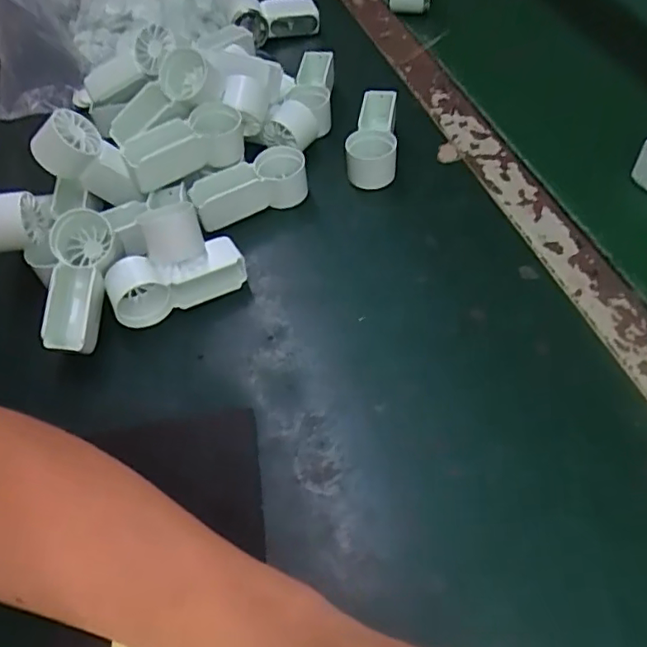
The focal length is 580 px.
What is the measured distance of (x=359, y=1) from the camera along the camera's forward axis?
0.693m

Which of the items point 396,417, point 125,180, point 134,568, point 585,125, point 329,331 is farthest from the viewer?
point 585,125

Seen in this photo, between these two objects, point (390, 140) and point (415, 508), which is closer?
point (415, 508)

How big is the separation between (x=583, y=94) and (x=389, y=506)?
0.964 m

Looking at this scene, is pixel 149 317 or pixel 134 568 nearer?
pixel 134 568

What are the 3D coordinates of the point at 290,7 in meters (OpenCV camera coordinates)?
(-0.035, -0.338, 0.617)

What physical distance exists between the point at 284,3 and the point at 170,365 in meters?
0.451

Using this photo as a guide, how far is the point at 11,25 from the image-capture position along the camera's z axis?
490mm

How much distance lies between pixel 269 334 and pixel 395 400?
96mm

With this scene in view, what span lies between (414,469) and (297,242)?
0.650 feet

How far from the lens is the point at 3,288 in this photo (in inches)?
16.67

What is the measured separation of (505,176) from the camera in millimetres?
482

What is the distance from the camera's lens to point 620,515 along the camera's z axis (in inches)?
12.27

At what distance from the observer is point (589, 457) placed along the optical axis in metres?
0.333

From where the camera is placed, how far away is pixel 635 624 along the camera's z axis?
27.8cm

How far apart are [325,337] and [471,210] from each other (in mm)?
166

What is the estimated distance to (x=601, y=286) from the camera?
40.5cm

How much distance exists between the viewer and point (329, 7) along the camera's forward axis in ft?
1.867

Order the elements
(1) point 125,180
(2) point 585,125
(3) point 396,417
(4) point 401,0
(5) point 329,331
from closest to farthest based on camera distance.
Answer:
(3) point 396,417 → (5) point 329,331 → (1) point 125,180 → (4) point 401,0 → (2) point 585,125

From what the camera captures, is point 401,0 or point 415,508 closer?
point 415,508

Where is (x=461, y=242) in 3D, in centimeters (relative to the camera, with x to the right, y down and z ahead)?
(10.3, -6.0, 42.9)

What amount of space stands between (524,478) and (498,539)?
0.039 meters

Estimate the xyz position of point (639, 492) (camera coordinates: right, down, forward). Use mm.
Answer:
(175, 93, 319)
